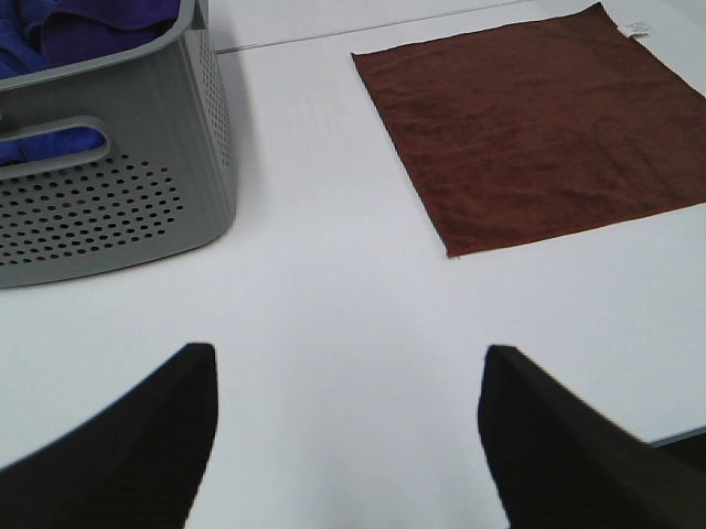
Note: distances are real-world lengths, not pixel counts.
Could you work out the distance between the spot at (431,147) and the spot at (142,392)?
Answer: ~48.5 centimeters
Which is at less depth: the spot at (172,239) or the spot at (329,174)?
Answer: The spot at (172,239)
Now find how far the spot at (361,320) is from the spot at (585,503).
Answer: ~34.8 centimeters
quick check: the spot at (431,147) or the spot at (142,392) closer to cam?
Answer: The spot at (142,392)
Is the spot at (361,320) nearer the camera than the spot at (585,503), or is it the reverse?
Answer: The spot at (585,503)
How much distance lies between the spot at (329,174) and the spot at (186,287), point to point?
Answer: ~17.3 centimeters
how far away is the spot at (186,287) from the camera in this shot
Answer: ~44.9 centimeters
